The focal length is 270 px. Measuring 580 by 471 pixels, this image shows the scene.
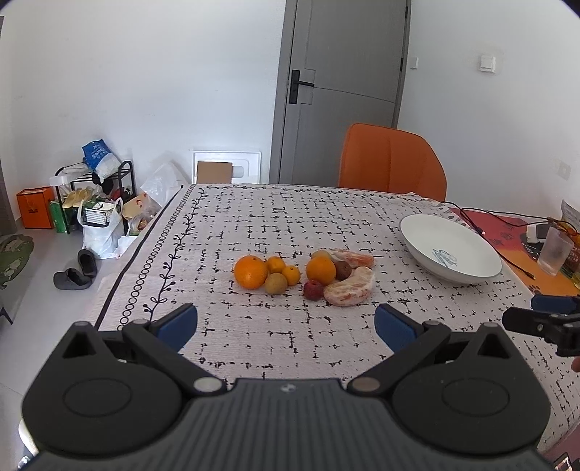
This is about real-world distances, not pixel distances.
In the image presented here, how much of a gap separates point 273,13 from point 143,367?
6.240 ft

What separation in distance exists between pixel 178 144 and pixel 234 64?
25.69 inches

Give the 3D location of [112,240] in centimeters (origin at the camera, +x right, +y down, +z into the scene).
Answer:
(-108.7, -1.3, 140.9)

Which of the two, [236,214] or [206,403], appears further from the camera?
[236,214]

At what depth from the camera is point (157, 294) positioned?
289 mm

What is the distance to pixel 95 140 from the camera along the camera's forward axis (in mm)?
1497

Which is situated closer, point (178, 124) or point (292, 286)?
point (292, 286)

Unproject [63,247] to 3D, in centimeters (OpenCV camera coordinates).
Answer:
(-163.1, 4.3, 144.7)

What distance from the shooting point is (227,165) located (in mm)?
1702

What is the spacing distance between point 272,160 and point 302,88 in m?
0.531

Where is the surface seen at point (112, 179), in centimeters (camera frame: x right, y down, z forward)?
(-120.3, -42.7, 153.2)

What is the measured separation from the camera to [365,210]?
0.552 metres

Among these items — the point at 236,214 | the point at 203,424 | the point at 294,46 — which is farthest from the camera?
the point at 294,46

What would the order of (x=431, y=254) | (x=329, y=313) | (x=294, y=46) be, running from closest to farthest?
(x=329, y=313) → (x=431, y=254) → (x=294, y=46)

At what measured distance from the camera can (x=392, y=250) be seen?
429 millimetres

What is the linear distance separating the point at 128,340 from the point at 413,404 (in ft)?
0.289

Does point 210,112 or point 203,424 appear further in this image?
point 210,112

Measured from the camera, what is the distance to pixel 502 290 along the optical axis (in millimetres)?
353

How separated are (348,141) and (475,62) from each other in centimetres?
91.1

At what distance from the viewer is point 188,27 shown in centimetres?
122.8

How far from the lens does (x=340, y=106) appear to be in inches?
63.74

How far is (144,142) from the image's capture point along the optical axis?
158.5 centimetres

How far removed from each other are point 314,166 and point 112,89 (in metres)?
1.563
